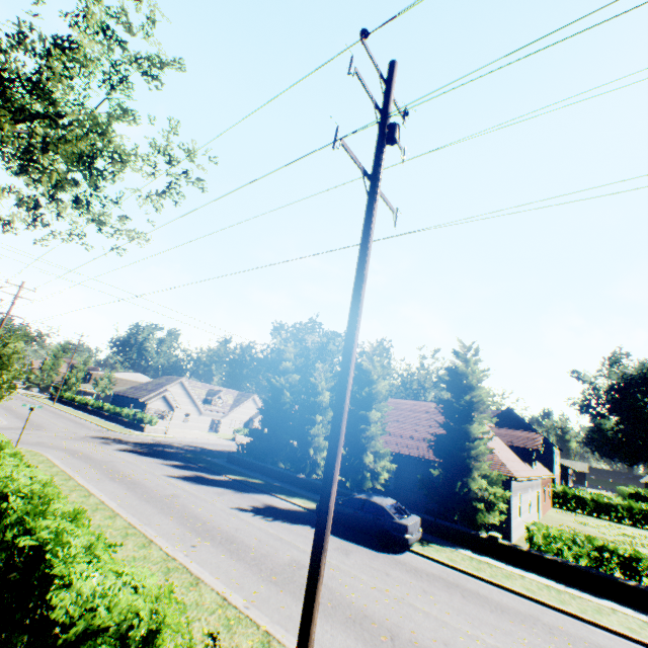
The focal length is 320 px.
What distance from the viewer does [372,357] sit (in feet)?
76.6

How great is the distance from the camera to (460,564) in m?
12.9

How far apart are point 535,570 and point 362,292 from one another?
1609cm

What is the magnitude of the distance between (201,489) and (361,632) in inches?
493

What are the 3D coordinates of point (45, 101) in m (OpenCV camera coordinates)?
(-9.69, -7.72, 11.25)

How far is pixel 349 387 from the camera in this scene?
4949 millimetres

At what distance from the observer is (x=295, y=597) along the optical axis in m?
8.52

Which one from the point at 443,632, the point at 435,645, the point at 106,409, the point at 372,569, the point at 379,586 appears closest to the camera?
the point at 435,645

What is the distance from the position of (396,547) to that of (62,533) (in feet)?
41.8

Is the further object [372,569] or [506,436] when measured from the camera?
[506,436]

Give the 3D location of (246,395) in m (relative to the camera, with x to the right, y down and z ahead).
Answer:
(-14.89, 13.72, 62.28)

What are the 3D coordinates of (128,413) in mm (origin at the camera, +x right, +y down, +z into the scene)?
(-25586, 11702, 42312)

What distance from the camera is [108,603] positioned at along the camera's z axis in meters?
4.17

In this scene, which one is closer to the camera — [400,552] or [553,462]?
[400,552]

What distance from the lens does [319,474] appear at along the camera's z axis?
23.9 metres

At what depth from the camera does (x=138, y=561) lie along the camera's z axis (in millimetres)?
8711

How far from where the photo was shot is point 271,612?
305 inches

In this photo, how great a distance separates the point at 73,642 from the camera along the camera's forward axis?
4027 mm

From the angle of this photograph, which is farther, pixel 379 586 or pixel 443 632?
pixel 379 586

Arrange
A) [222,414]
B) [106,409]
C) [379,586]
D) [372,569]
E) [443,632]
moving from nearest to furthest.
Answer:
1. [443,632]
2. [379,586]
3. [372,569]
4. [106,409]
5. [222,414]

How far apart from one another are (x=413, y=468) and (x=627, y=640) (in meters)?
12.8

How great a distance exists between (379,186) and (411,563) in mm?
13508

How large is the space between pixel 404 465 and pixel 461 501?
218 inches
